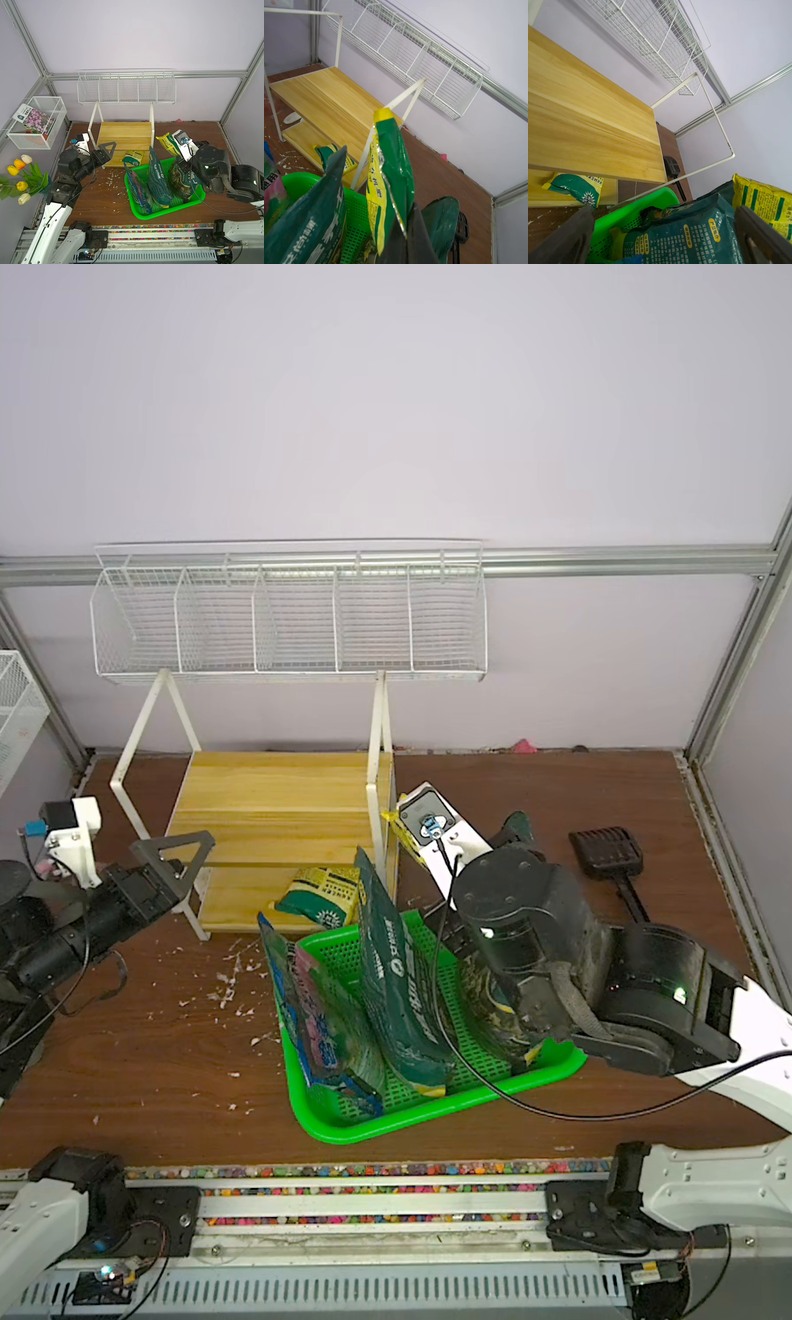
Work out how far the shelf seen at 330,98 is from the camera's viewpoint.
(A) 9.1 inches (B) 16.4 inches

B

Work out which of the spot at 501,140 and the yellow-and-green fertilizer bag seen at 392,164 is closer to the camera.
(A) the spot at 501,140 (B) the yellow-and-green fertilizer bag seen at 392,164

B

Guess how far the spot at 462,161 is from the lens.
(A) 17.9 inches (B) 7.5 inches (C) 11.6 inches (D) 27.7 inches

D

I need to know which is nearer the camera, the spot at 326,102 or the spot at 294,20.
(A) the spot at 326,102 (B) the spot at 294,20

A

In terms of distance from the camera, by what margin does the spot at 423,57 exceed the spot at 527,36?
(A) 3.4 inches (B) 6.5 inches

B

